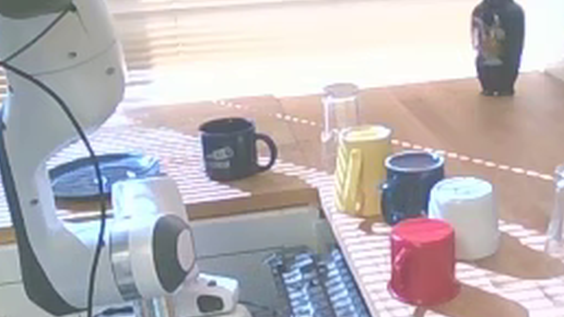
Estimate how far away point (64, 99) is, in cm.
77.8
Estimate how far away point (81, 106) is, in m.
0.787
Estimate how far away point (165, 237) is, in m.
0.923
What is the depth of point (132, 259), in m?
0.910
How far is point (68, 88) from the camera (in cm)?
77.2
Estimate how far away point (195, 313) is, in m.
1.029
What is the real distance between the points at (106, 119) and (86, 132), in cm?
2.2
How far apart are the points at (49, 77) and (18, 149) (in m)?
0.099
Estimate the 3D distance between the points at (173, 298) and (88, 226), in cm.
14.2
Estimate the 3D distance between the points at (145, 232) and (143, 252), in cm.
2.2
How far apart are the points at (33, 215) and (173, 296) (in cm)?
20.6
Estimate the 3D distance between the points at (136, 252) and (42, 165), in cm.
13.5
